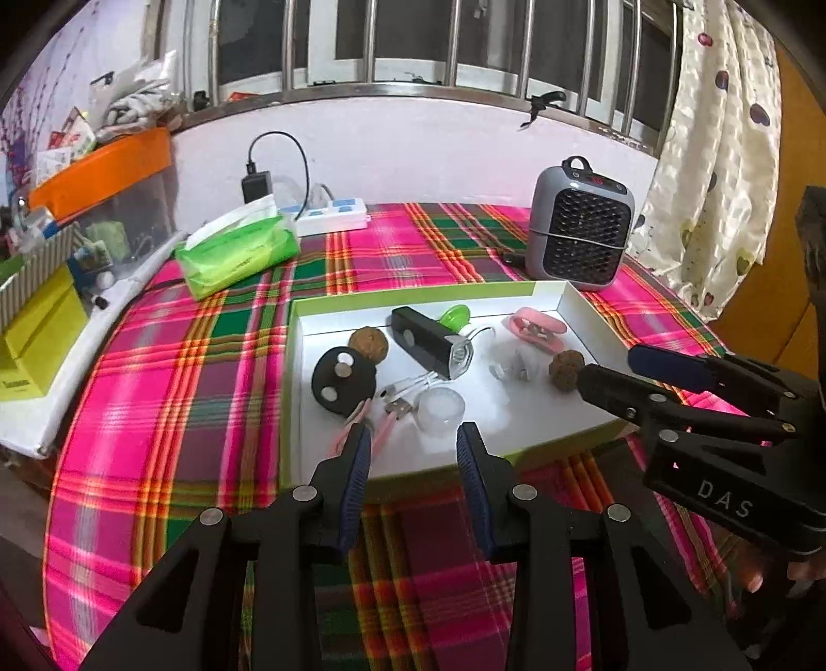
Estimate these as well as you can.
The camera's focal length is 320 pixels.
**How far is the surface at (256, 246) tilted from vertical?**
63°.

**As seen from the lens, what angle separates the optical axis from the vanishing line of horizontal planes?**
41°.

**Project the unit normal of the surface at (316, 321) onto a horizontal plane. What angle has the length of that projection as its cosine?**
3°.

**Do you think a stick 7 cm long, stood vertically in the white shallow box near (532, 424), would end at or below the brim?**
No.

